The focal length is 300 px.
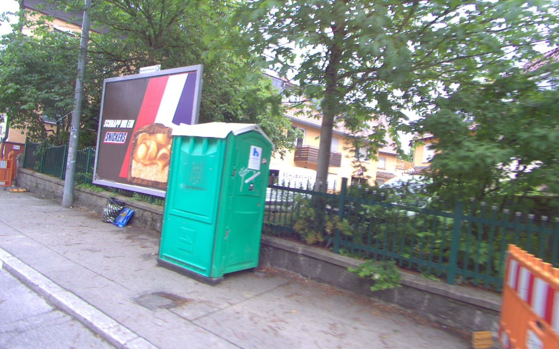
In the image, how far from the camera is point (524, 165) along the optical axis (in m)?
3.75

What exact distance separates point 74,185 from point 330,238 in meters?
7.88

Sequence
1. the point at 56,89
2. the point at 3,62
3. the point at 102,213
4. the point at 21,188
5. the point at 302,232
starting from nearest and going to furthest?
the point at 302,232, the point at 102,213, the point at 56,89, the point at 3,62, the point at 21,188

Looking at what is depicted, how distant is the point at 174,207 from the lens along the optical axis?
4429mm

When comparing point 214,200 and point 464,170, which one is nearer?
point 464,170

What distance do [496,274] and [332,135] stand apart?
3211 mm

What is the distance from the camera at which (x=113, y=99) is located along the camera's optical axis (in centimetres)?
811

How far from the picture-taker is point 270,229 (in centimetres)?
526

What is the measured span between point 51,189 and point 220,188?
8603mm

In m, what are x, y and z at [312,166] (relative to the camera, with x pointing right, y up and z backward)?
(2.49, 0.58, -22.73)

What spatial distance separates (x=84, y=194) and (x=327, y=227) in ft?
24.3

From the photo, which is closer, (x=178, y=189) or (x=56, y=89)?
(x=178, y=189)

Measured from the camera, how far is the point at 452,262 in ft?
12.7

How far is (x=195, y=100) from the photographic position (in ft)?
20.8

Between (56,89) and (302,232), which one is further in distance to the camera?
(56,89)

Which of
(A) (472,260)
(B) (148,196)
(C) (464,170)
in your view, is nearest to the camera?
(C) (464,170)

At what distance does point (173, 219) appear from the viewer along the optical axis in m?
4.40

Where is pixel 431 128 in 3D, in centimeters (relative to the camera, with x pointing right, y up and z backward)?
(177, 51, -350)

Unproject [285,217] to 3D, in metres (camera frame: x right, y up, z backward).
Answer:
(0.11, -0.80, -5.80)

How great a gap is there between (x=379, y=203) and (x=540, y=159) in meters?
2.17

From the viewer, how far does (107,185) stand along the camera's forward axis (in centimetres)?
785

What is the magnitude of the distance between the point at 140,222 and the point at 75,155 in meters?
3.30

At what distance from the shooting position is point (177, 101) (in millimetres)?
6683
